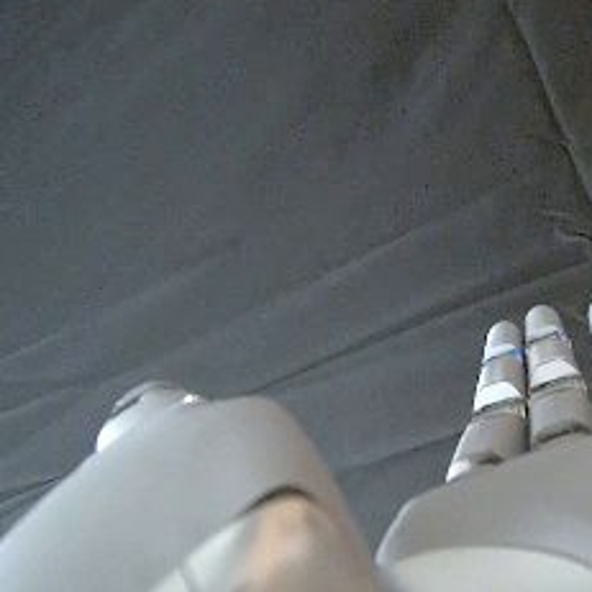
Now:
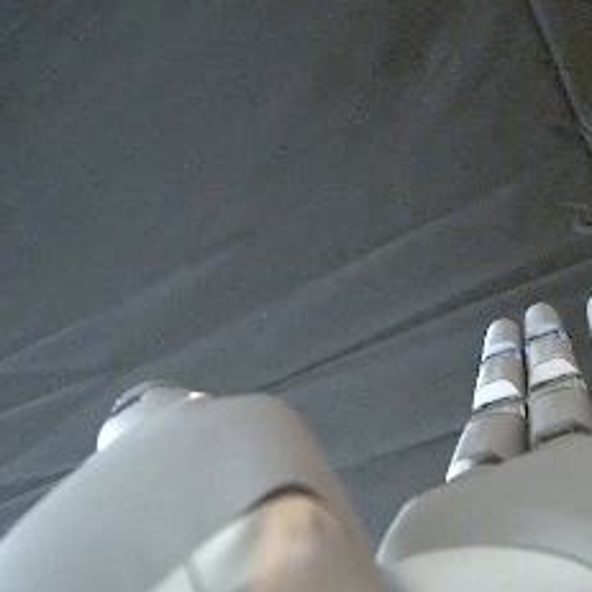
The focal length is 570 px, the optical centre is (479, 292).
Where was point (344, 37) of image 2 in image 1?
[333, 52]
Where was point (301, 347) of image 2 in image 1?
[279, 356]
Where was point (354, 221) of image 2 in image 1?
[337, 230]
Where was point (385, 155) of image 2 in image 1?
[370, 165]
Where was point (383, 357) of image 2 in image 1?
[361, 366]
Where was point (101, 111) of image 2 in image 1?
[93, 125]
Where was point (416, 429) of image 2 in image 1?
[393, 439]
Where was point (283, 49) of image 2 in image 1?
[273, 65]
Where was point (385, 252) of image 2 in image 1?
[367, 261]
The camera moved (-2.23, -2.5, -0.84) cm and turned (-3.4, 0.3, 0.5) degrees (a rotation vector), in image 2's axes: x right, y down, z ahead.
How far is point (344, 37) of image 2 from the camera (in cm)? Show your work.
Same point in image 1: (333, 52)
Lens distortion: small, but non-square pixels can throw off triangulation
Estimated depth ≈ 68.8 cm
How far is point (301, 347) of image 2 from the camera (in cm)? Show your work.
Same point in image 1: (279, 356)
Lens distortion: small
Without the rotation = (279, 356) rotated by (3.4, -0.3, -0.5) degrees = (277, 324)
Disparity in x = 277 − 301 = -24 px
Pixels from centre = 277 − 479 = -202 px
Depth = (focal length × move right − pixels from centre × move ahead) / disparity = (570 × (-2.23) − (-202) × (-0.84)) / (-24) = (-1271.1 − 169.68) / (-24) = -1440.78 / (-24) = 60.0 cm
